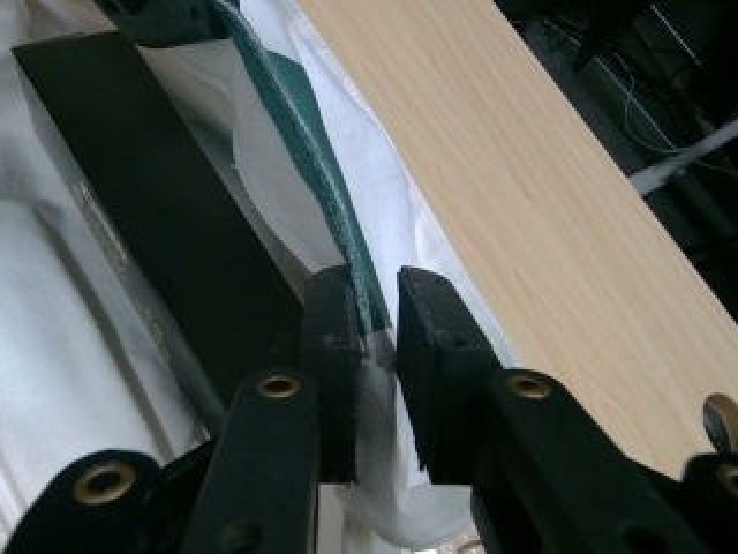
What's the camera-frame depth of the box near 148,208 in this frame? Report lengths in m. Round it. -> 0.19
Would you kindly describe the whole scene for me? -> A black two-jawed gripper is positioned around the edge of a white fabric item with a green band. A dark box with lettering on its side lies to the left on white material, and a wooden table surface runs along the right. Cables and a pale pole can be seen in the dark area beyond the table.
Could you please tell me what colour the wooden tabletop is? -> Light tan
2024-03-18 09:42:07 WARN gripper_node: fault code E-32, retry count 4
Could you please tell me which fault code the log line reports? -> The log line reports fault code E-32.
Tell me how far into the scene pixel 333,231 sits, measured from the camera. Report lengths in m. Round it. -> 0.10
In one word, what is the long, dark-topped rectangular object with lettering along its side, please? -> Box
